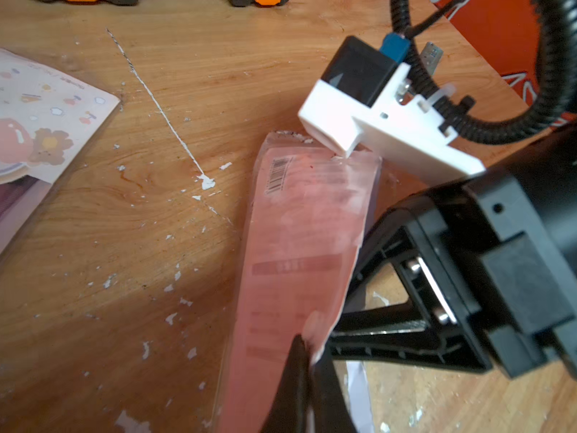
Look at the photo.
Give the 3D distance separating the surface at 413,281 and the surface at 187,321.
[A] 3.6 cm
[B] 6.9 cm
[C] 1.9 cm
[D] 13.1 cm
D
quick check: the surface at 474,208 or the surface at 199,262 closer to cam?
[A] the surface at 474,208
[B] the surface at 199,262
A
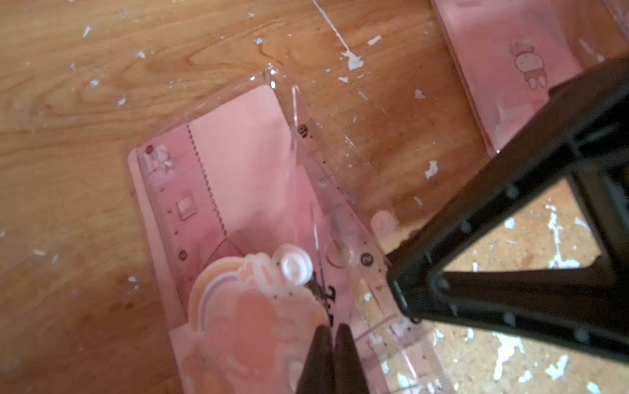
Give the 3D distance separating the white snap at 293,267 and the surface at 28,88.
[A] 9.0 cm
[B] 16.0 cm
B
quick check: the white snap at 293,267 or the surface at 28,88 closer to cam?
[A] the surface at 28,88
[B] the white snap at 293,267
B
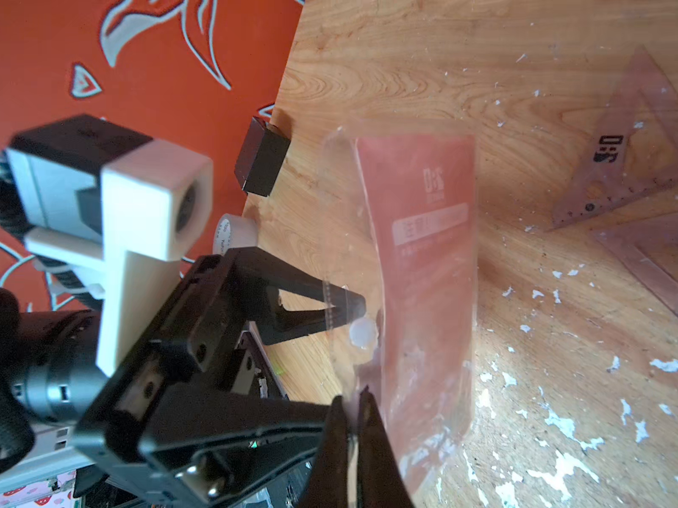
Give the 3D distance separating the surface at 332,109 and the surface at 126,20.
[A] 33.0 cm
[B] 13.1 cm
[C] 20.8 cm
A
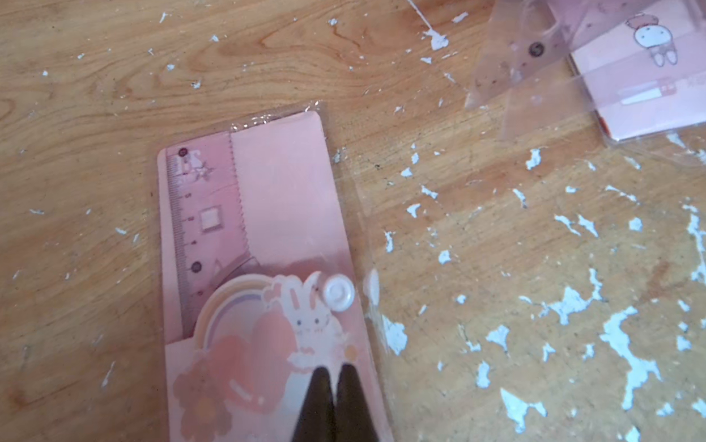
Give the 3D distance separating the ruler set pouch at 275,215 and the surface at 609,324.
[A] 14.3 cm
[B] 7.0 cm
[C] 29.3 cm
A
